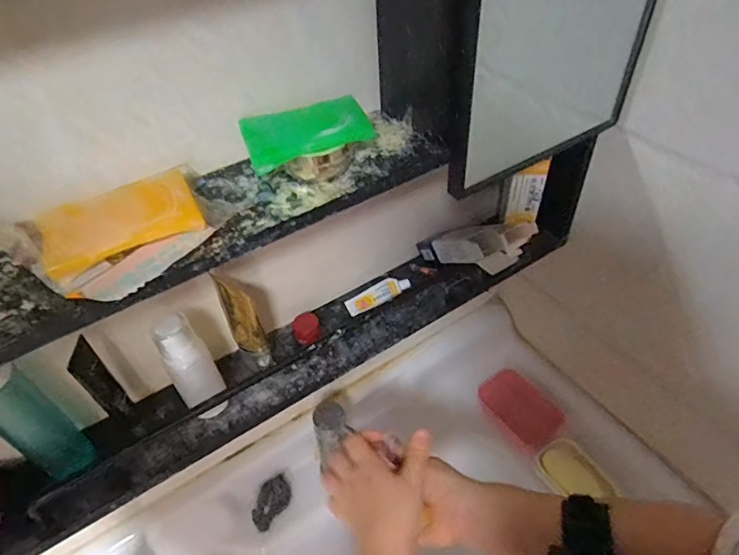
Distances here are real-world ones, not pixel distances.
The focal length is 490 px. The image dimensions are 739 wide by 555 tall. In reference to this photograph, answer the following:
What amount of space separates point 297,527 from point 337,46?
66.9 cm

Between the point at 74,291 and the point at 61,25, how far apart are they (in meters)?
0.182

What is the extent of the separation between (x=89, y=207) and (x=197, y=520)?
1.741ft

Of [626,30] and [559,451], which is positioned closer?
[626,30]

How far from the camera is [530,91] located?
0.627m

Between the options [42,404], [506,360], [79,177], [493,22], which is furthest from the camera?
[506,360]

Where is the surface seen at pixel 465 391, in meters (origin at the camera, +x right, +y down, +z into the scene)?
(0.180, 0.215, 0.915)

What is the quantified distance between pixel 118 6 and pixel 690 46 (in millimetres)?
507

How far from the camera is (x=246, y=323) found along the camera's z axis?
505 mm

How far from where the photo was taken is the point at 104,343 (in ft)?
1.603

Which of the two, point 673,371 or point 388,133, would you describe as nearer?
point 388,133

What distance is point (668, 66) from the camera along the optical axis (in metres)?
0.501

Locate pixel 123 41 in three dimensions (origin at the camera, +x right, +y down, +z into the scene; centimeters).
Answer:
(-18.1, -17.4, 35.8)

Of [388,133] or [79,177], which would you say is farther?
[388,133]

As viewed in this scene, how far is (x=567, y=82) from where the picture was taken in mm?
582

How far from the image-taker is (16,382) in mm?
421

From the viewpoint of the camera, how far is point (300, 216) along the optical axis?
400 mm

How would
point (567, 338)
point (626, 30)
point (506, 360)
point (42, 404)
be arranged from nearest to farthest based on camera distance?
point (42, 404) → point (626, 30) → point (567, 338) → point (506, 360)

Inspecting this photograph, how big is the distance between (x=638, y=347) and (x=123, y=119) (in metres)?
0.684

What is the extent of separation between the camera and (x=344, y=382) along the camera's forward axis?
786mm

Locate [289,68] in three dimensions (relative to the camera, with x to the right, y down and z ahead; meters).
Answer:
(-0.072, -0.189, 0.441)

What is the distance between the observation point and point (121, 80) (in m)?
0.372

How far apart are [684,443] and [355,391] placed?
47.7 centimetres
